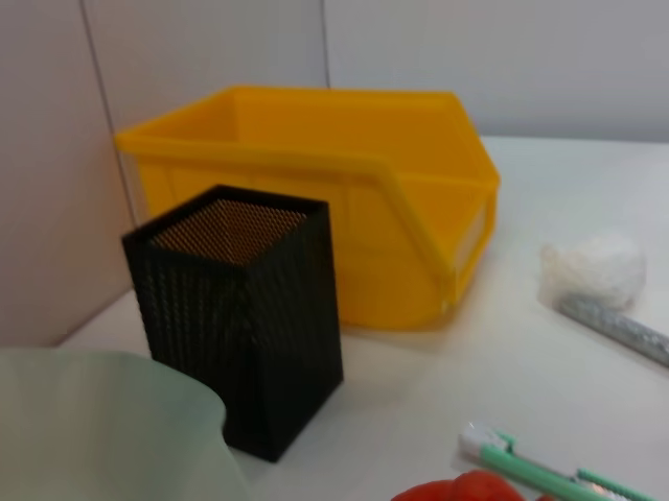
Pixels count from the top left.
What's the camera's distance to the spot at pixel (x=61, y=259) in cm? Use a full sentence.
In camera coordinates, the spot at pixel (x=61, y=259) has a depth of 40.7 centimetres.
the spot at pixel (x=115, y=19) or the spot at pixel (x=579, y=119) nearer to camera
Use a full sentence.
The spot at pixel (x=115, y=19) and the spot at pixel (x=579, y=119) differ in depth, and the closer of them is the spot at pixel (x=115, y=19).
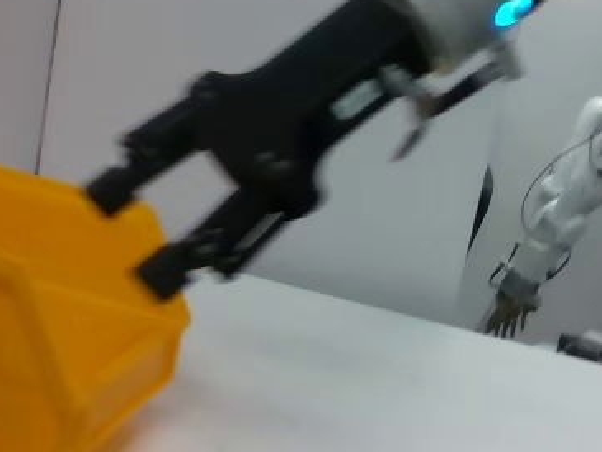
What's the camera's distance to the spot at pixel (x=584, y=23) in cm? Use a full sentence.
In camera coordinates, the spot at pixel (x=584, y=23) has a depth of 246.8 centimetres.
the spot at pixel (x=427, y=307) or the spot at pixel (x=540, y=180) nearer to camera
Use a full sentence.
The spot at pixel (x=427, y=307) and the spot at pixel (x=540, y=180) differ in depth, and the closer of them is the spot at pixel (x=427, y=307).
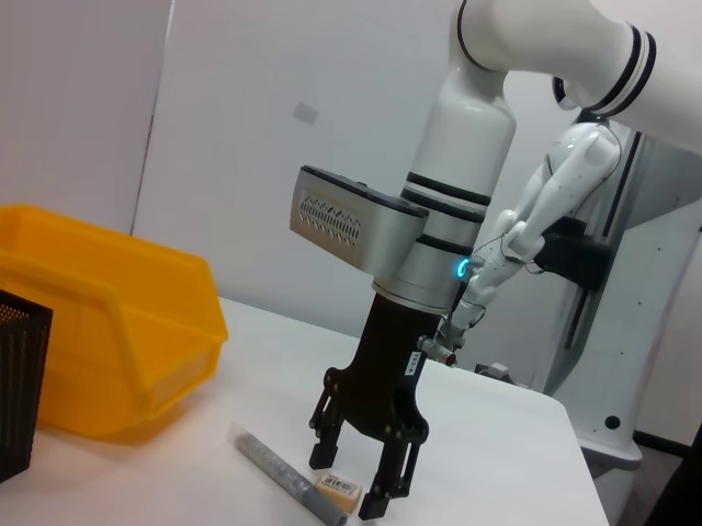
What's the camera's distance to the spot at pixel (x=234, y=431) in cm? Use a full sentence.
In camera coordinates, the spot at pixel (x=234, y=431) has a depth of 54.0 centimetres.
the spot at pixel (x=550, y=216) or the spot at pixel (x=210, y=490) nearer to camera
Use a full sentence.
The spot at pixel (x=550, y=216) and the spot at pixel (x=210, y=490) differ in depth, and the closer of them is the spot at pixel (x=210, y=490).
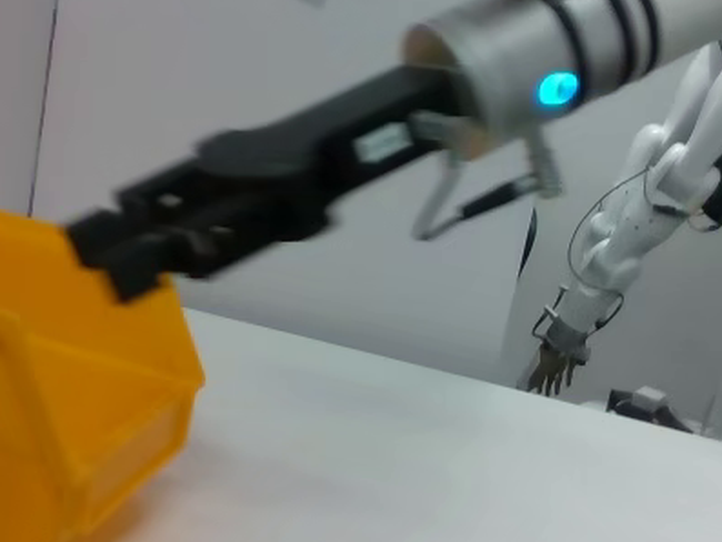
What's the camera's distance to the spot at pixel (x=340, y=435) in cm? Use a full sentence.
In camera coordinates, the spot at pixel (x=340, y=435) has a depth of 68.4 centimetres.
the spot at pixel (x=106, y=301) or the spot at pixel (x=668, y=382) nearer to camera
Use a full sentence.
The spot at pixel (x=106, y=301) and the spot at pixel (x=668, y=382) differ in depth, and the closer of them is the spot at pixel (x=106, y=301).
